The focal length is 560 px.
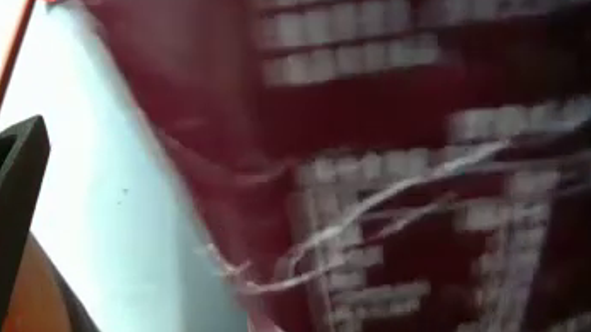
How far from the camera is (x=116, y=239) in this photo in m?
0.239

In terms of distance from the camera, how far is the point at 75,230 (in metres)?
0.244

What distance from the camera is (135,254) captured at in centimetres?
23.2

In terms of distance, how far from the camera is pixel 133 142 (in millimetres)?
278

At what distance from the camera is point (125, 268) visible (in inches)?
9.00

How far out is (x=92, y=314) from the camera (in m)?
0.217

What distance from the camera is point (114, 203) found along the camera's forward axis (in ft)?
0.827

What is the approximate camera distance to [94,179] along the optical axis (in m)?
0.263

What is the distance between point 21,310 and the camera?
0.132 metres
